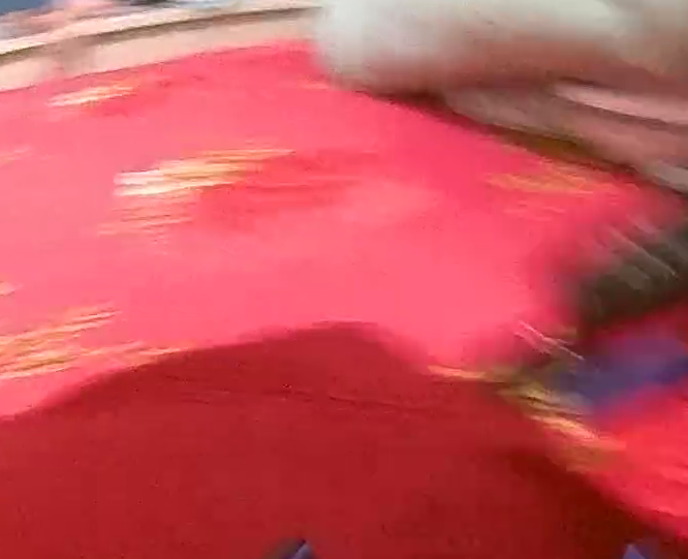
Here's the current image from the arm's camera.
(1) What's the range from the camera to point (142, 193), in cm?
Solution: 82.5
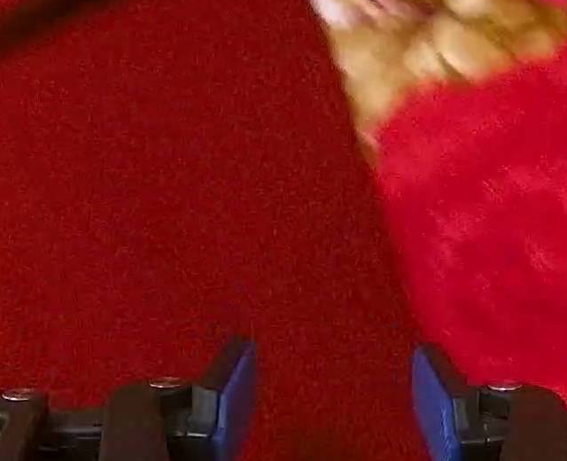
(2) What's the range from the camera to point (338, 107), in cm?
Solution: 27.8
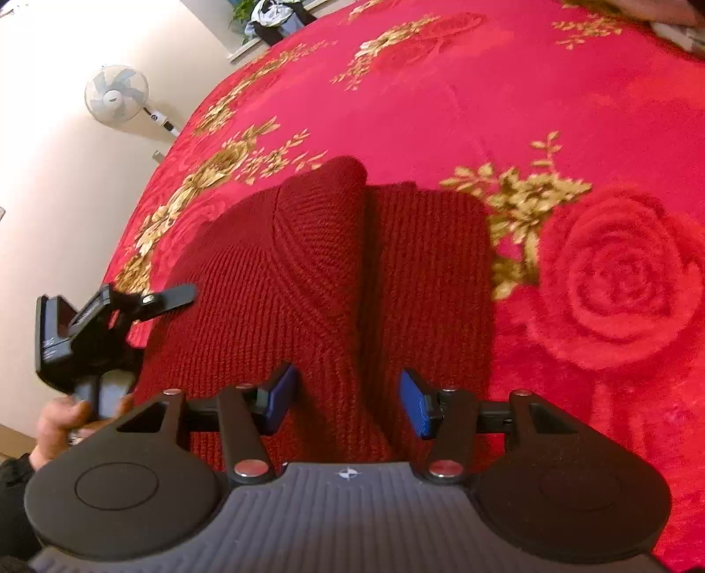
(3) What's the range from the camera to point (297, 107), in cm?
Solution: 55.9
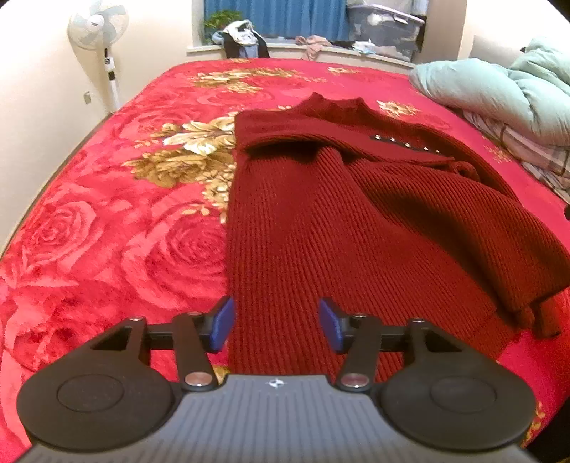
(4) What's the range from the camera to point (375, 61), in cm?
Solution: 170.4
